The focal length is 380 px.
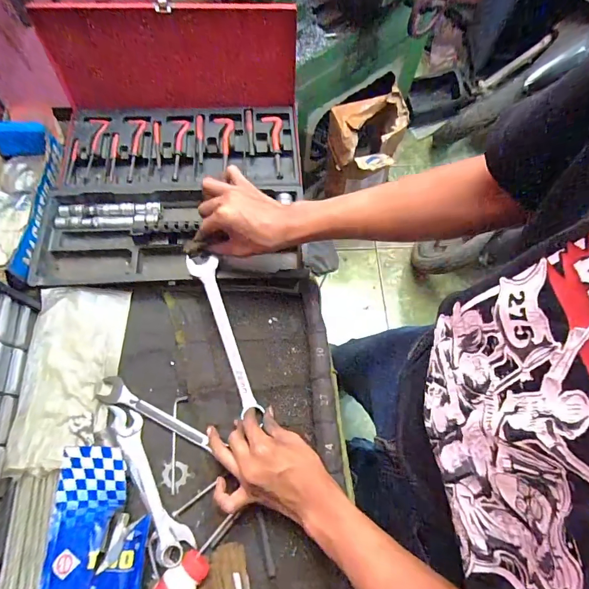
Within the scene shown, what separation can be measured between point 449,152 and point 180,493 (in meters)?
1.62

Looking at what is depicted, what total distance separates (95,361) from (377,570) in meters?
0.40

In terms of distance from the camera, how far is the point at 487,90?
1.42m

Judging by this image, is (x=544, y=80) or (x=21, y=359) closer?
(x=21, y=359)

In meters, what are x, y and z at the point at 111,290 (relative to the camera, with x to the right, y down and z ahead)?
(-0.257, -0.006, 0.530)

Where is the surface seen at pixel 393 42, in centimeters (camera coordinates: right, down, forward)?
(30.9, -78.7, 118.0)

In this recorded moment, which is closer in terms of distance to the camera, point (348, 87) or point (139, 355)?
point (139, 355)

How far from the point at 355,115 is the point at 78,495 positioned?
3.520ft

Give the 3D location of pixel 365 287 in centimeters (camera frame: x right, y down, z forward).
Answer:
(25.7, -2.6, 136.7)

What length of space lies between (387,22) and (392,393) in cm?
108.8

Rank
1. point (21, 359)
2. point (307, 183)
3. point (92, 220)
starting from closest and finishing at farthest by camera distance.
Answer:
point (21, 359) < point (92, 220) < point (307, 183)

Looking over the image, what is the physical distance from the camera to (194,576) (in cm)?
39.0

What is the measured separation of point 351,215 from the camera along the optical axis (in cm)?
43.0

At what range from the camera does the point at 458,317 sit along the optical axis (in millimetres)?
304

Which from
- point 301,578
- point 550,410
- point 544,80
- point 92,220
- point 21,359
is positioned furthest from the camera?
point 544,80

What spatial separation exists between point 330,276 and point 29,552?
1101 millimetres

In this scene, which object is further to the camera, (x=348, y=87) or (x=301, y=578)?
(x=348, y=87)

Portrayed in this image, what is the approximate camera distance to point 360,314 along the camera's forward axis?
134.9cm

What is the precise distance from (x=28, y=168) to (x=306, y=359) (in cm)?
53.3

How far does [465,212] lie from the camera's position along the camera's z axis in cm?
37.8

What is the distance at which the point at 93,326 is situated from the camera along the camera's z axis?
0.51m

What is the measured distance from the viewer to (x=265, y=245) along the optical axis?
1.532 feet

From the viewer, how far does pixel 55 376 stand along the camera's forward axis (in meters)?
0.47
